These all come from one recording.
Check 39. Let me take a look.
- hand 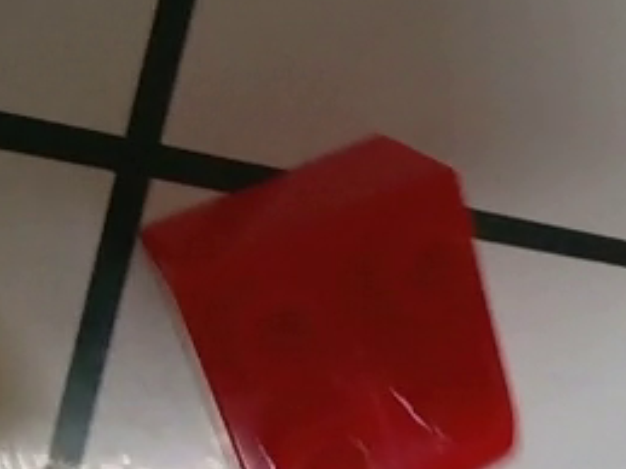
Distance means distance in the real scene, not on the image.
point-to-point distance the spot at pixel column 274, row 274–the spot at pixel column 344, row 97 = 1 inch
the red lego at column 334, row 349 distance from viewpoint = 4 inches
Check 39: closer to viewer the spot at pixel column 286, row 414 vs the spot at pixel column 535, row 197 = The spot at pixel column 286, row 414
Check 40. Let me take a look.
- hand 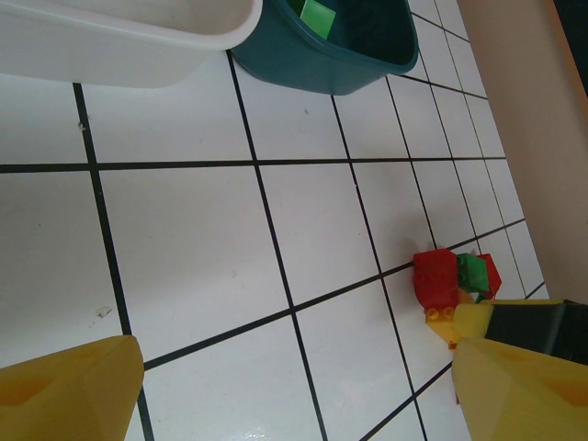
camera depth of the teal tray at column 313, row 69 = 10 inches
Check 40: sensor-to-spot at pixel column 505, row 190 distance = 21 inches
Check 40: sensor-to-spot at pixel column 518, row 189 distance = 24 inches
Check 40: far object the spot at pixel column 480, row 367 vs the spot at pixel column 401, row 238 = The spot at pixel column 401, row 238
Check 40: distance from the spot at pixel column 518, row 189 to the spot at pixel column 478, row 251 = 10 inches
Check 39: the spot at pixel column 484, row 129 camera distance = 5 inches
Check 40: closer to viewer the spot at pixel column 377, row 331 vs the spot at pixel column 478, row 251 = The spot at pixel column 377, row 331
